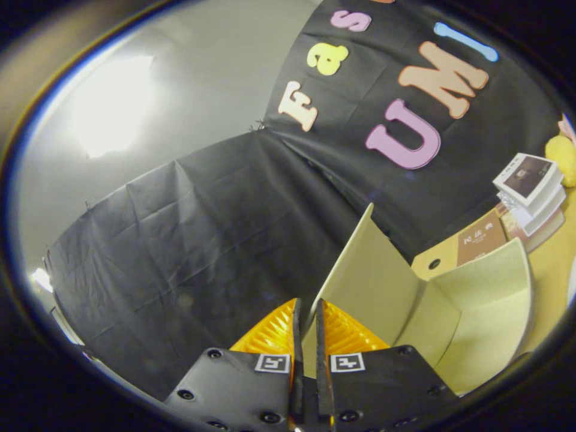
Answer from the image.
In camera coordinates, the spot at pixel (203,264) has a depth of 70.9 centimetres.
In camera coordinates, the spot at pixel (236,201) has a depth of 94.4 centimetres.
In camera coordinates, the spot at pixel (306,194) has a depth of 107.6 centimetres.
